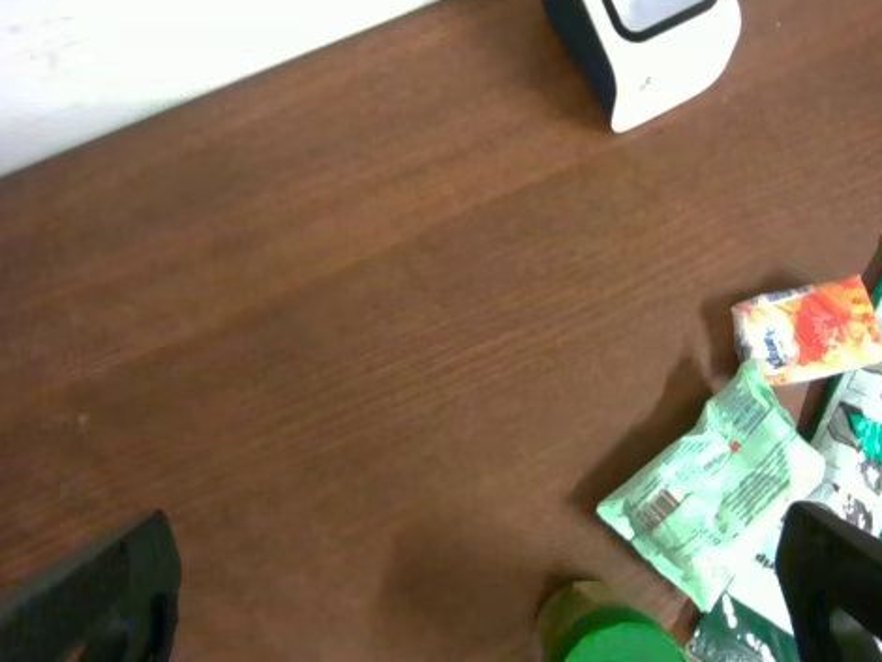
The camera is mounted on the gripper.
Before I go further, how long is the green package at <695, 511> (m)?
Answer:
Approx. 0.111 m.
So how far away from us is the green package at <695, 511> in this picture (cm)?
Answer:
Approx. 34.0 cm.
